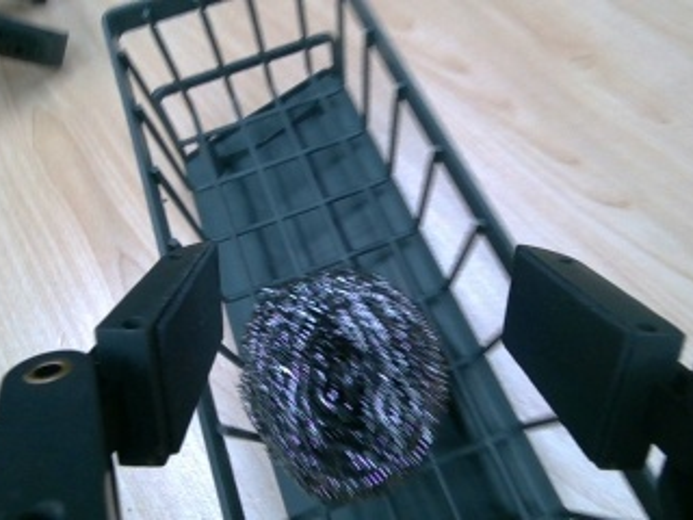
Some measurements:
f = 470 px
**If I'm looking through this camera, how far away is the basket floor at <302, 204> in metres? Just the number.**
0.25

**If I'm looking through this camera, how far away is the spot at pixel <639, 269> in metres? Just the number.**
0.23

**If I'm looking through this camera, how far away is the spot at pixel <629, 180> in metres? Just the number.**
0.25

**If I'm looking through this camera, how far away is the spot at pixel <657, 131> in metres? Just the number.**
0.26

**If I'm looking through this camera, how far away is the spot at pixel <442, 482> in metres? Just the number.**
0.19

